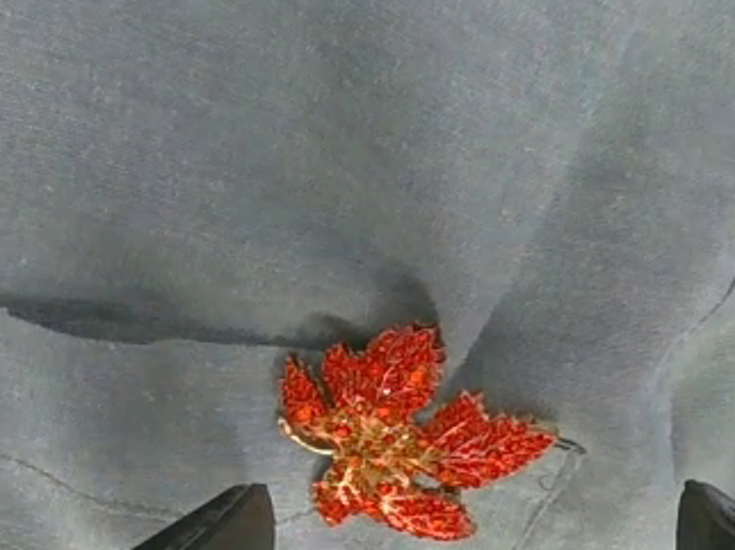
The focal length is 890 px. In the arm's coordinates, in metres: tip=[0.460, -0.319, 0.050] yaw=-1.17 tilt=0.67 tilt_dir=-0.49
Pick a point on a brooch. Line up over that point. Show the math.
Brooch: at (400, 437)
Where the gripper would land: (437, 476)
Gap right in the image: about -0.005 m
Gap up in the image: about 0.008 m
Image right, in the arm's axes = (cos(yaw), sin(yaw)) = (cos(-1.17), sin(-1.17)) = (0.390, -0.921)
Image up, in the arm's axes = (-sin(yaw), cos(yaw)) = (0.921, 0.390)
Move = gap right * image right + gap up * image up = -0.005 * (0.390, -0.921) + 0.008 * (0.921, 0.390) = (0.005, 0.008) m
New position = tip + move = (0.460, -0.319) + (0.005, 0.008) = (0.465, -0.311) m
Length of the move = sqrt(0.005^2 + 0.008^2) = 0.009 m
Lined up already (within 0.02 m)? 0.009 < 0.02, so yes
